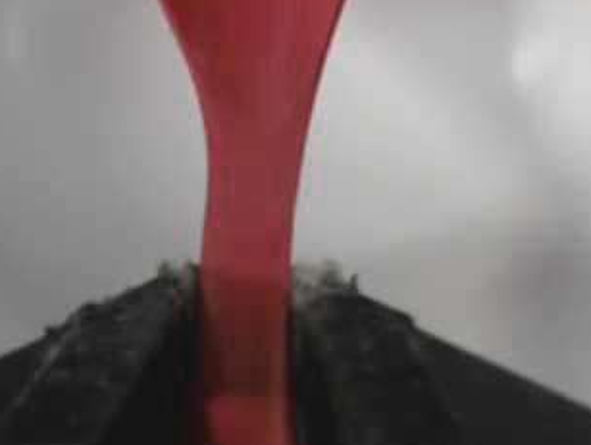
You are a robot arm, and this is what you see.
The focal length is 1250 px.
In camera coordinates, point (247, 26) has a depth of 16.6 cm.
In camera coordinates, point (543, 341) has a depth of 21.5 cm.
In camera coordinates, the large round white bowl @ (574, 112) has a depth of 23.0 cm.
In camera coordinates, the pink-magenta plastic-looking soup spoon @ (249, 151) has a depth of 16.1 cm.
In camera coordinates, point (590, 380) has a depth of 20.2 cm.
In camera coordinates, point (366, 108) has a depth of 24.3 cm.
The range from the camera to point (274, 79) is 16.4 cm.
